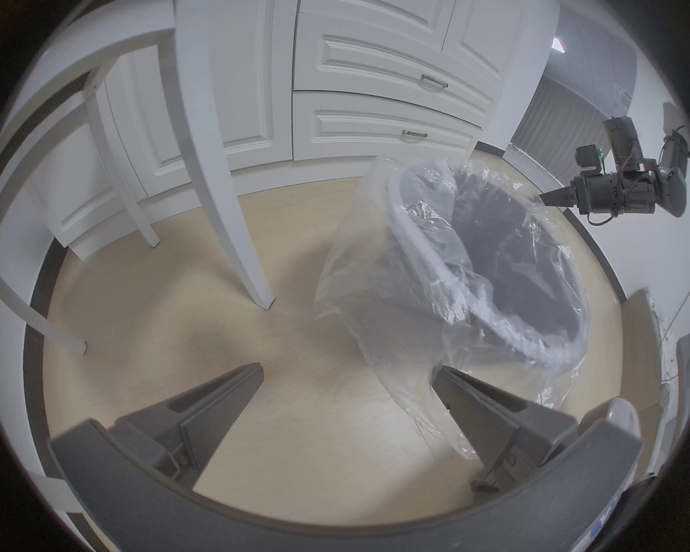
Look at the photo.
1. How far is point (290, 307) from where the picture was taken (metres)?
about 0.315 m
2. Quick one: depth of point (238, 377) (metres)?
about 0.071 m
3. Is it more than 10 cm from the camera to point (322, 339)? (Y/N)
Y
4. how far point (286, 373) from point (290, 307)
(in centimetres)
about 11.0 cm
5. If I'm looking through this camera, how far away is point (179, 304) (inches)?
about 11.0 in
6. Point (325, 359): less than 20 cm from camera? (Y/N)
N
